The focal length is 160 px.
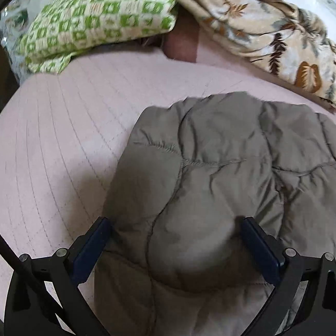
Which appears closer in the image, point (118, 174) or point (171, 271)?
point (171, 271)

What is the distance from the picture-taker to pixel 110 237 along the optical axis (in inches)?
3.96

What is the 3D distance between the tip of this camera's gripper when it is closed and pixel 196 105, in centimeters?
9.7

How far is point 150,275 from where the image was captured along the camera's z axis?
8.3cm

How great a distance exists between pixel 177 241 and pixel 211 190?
0.039m

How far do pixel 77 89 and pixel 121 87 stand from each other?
0.348ft

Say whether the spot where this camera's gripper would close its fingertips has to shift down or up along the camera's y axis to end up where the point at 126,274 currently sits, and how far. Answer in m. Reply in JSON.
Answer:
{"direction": "down", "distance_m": 0.030}

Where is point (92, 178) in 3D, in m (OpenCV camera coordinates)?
(-0.095, 0.013, 0.183)

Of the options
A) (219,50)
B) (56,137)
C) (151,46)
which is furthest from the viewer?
(151,46)

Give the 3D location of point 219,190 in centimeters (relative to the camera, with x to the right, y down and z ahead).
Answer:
(3.4, 1.5, 10.1)

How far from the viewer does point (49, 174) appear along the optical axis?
0.182 meters

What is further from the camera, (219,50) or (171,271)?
(219,50)

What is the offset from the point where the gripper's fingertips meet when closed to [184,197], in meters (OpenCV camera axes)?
(0.005, -0.020, -0.029)

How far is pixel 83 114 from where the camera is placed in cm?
23.8

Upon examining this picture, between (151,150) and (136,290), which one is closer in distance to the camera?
(136,290)

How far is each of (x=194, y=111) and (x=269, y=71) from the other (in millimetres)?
426

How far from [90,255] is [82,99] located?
286mm

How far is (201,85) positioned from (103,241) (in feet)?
1.085

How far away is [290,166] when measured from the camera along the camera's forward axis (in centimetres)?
9.4

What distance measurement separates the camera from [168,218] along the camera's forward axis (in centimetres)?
9.5

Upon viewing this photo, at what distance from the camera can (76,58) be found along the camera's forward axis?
337 millimetres

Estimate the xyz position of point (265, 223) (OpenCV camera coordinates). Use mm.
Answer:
(64, 36, 85)

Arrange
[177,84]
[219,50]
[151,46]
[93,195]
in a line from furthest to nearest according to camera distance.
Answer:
1. [151,46]
2. [219,50]
3. [177,84]
4. [93,195]

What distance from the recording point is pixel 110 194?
11.5cm

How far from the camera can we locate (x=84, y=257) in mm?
68

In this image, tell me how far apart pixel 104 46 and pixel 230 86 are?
39.4 cm

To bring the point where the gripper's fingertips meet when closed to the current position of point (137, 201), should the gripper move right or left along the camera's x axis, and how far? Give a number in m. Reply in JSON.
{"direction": "left", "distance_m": 0.027}
